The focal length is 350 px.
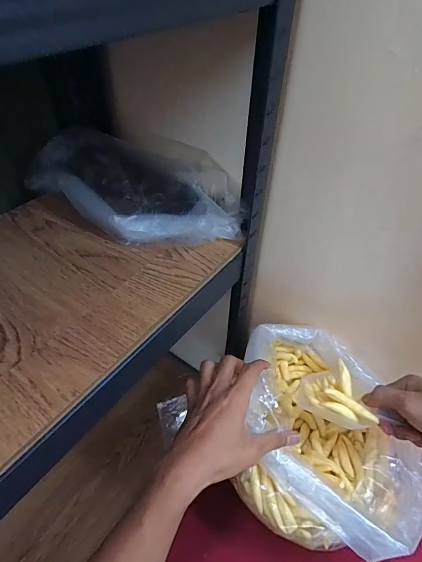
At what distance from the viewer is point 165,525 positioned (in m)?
0.299

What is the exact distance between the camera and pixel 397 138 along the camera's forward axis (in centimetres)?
32.4

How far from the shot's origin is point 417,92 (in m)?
0.295

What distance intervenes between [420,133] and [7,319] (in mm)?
441

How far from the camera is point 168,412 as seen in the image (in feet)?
1.365

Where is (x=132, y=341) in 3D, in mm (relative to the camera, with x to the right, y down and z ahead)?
(-77, 59, 340)

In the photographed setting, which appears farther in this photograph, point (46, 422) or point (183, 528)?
point (183, 528)

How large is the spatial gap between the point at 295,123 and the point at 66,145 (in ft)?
1.034

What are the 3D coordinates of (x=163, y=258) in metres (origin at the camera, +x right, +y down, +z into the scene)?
(-0.059, -0.029, 0.435)

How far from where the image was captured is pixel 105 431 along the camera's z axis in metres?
0.738

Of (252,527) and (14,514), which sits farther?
(14,514)

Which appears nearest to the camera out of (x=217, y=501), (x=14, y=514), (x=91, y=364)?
(x=91, y=364)

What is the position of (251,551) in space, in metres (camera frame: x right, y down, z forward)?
(0.054, 0.361, 0.461)

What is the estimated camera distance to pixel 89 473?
0.701 metres

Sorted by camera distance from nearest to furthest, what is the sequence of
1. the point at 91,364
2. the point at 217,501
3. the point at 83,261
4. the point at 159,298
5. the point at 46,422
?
the point at 46,422 → the point at 91,364 → the point at 159,298 → the point at 83,261 → the point at 217,501

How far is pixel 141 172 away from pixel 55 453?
36.1 cm

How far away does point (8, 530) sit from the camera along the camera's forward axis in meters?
0.641

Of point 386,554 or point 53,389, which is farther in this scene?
point 386,554

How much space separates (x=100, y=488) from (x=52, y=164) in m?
0.626

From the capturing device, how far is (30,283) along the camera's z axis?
0.406 m

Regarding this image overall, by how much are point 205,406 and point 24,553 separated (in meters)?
0.548

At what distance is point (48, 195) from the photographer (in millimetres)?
513

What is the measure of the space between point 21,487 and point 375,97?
45.4 cm
